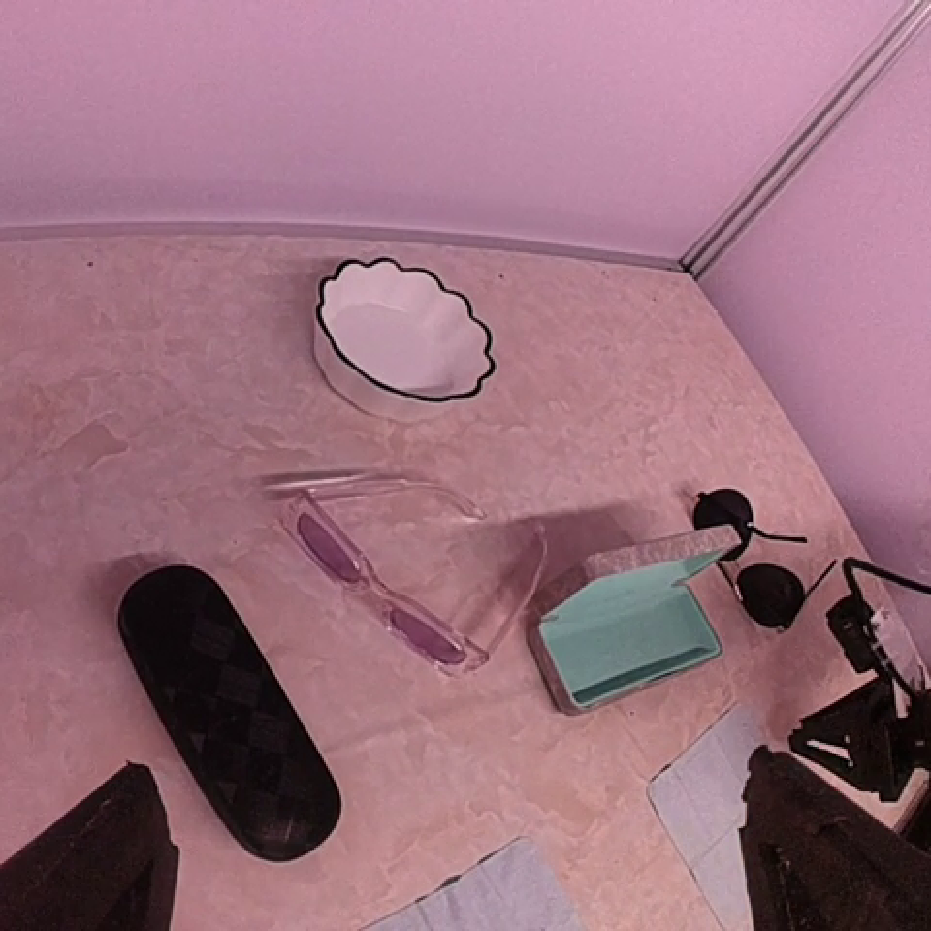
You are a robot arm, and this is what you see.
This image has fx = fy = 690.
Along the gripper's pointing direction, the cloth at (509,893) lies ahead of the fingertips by 13.5 centimetres.
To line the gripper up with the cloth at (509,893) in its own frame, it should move 3.4 centimetres right and 28.1 centimetres down.
